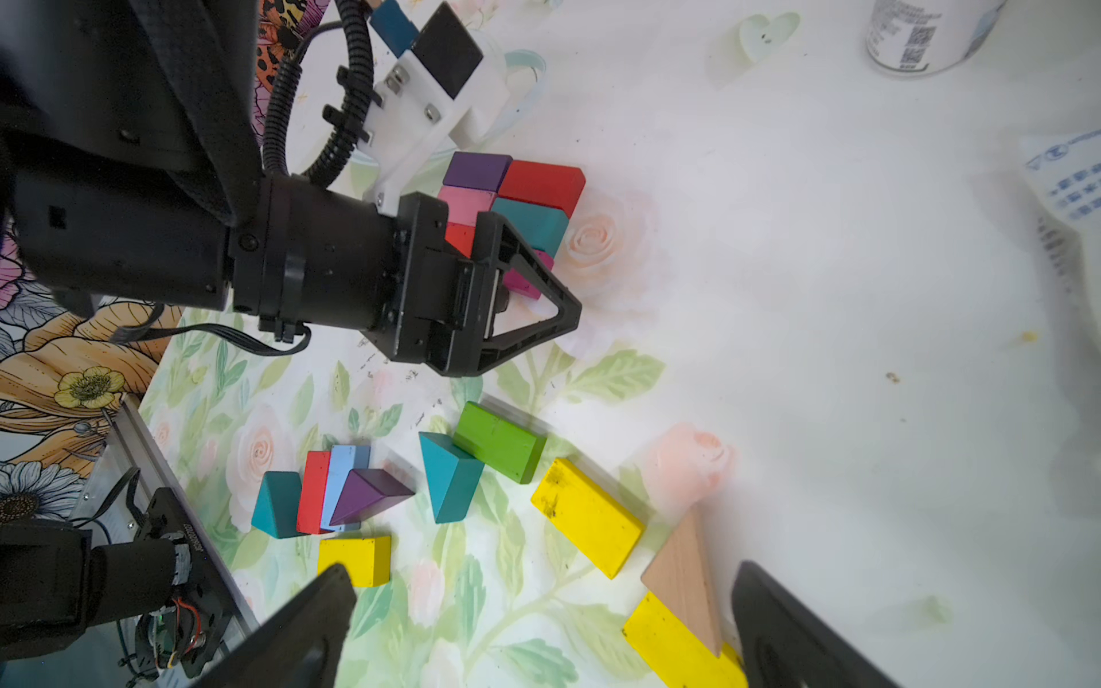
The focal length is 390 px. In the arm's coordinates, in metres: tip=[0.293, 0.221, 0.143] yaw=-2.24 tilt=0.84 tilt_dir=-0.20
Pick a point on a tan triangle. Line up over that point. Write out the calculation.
Tan triangle: at (678, 571)
Going straight down, the gripper lands at: (653, 521)
Error right in the picture ≈ 0.016 m
Error up in the picture ≈ -0.015 m
Picture right, in the arm's axes = (cos(yaw), sin(yaw)) = (cos(-2.24), sin(-2.24)) = (-0.620, -0.784)
Picture up, in the arm's axes = (-sin(yaw), cos(yaw)) = (0.784, -0.620)
Move = error right * picture right + error up * picture up = 0.016 * (-0.620, -0.784) + (-0.015) * (0.784, -0.620) = (-0.022, -0.003) m
Goal = tip + move = (0.293, 0.221) + (-0.022, -0.003) = (0.271, 0.218) m
Length of the move = sqrt((-0.022)^2 + (-0.003)^2) = 0.022 m
Lined up to begin with (within 0.02 m)? 0.022 >= 0.02, so no
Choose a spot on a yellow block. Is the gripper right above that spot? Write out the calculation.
Yellow block: at (571, 500)
Going straight down, the gripper lands at: (653, 521)
Error right in the picture ≈ -0.041 m
Error up in the picture ≈ 0.010 m
Picture right, in the arm's axes = (cos(yaw), sin(yaw)) = (cos(-2.24), sin(-2.24)) = (-0.620, -0.784)
Picture up, in the arm's axes = (-sin(yaw), cos(yaw)) = (0.784, -0.620)
Move = error right * picture right + error up * picture up = -0.041 * (-0.620, -0.784) + 0.010 * (0.784, -0.620) = (0.033, 0.026) m
Goal = tip + move = (0.293, 0.221) + (0.033, 0.026) = (0.326, 0.247) m
Length of the move = sqrt(0.033^2 + 0.026^2) = 0.042 m
Lined up (within 0.02 m)? 0.042 >= 0.02, so no
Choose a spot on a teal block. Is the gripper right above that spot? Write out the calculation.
Teal block: at (453, 469)
Going straight down, the gripper lands at: (653, 521)
Error right in the picture ≈ -0.114 m
Error up in the picture ≈ 0.025 m
Picture right, in the arm's axes = (cos(yaw), sin(yaw)) = (cos(-2.24), sin(-2.24)) = (-0.620, -0.784)
Picture up, in the arm's axes = (-sin(yaw), cos(yaw)) = (0.784, -0.620)
Move = error right * picture right + error up * picture up = -0.114 * (-0.620, -0.784) + 0.025 * (0.784, -0.620) = (0.090, 0.074) m
Goal = tip + move = (0.293, 0.221) + (0.090, 0.074) = (0.383, 0.295) m
Length of the move = sqrt(0.090^2 + 0.074^2) = 0.117 m
Lined up (within 0.02 m)? 0.117 >= 0.02, so no
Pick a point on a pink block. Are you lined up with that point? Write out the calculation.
Pink block: at (479, 199)
Going straight down, the gripper lands at: (653, 521)
Error right in the picture ≈ -0.116 m
Error up in the picture ≈ 0.216 m
Picture right, in the arm's axes = (cos(yaw), sin(yaw)) = (cos(-2.24), sin(-2.24)) = (-0.620, -0.784)
Picture up, in the arm's axes = (-sin(yaw), cos(yaw)) = (0.784, -0.620)
Move = error right * picture right + error up * picture up = -0.116 * (-0.620, -0.784) + 0.216 * (0.784, -0.620) = (0.241, -0.043) m
Goal = tip + move = (0.293, 0.221) + (0.241, -0.043) = (0.534, 0.178) m
Length of the move = sqrt(0.241^2 + (-0.043)^2) = 0.245 m
Lined up (within 0.02 m)? 0.245 >= 0.02, so no
